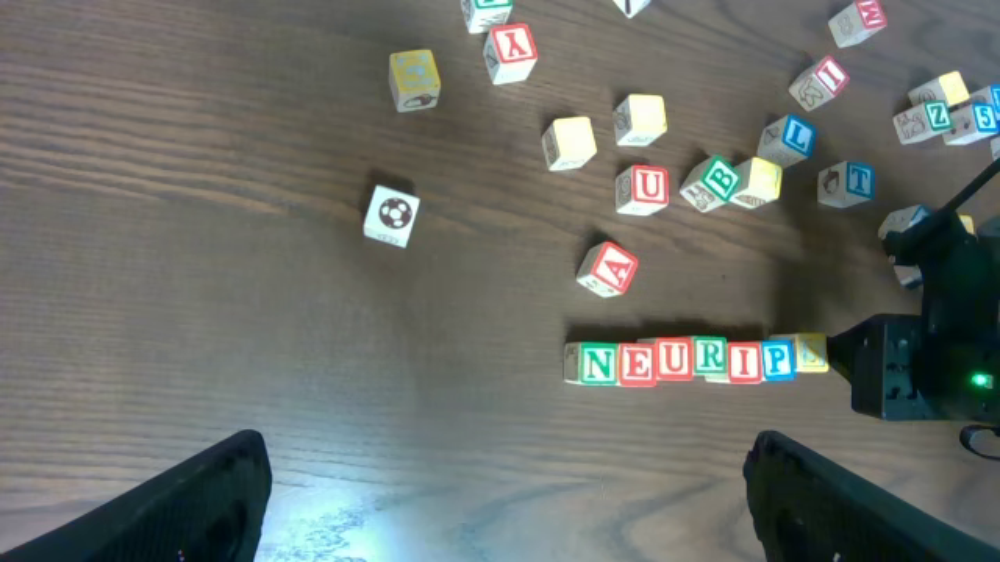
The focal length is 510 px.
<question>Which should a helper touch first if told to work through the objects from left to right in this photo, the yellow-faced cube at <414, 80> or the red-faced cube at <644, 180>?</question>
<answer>The yellow-faced cube.</answer>
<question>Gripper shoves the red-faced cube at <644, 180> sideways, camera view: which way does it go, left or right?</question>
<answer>Right.</answer>
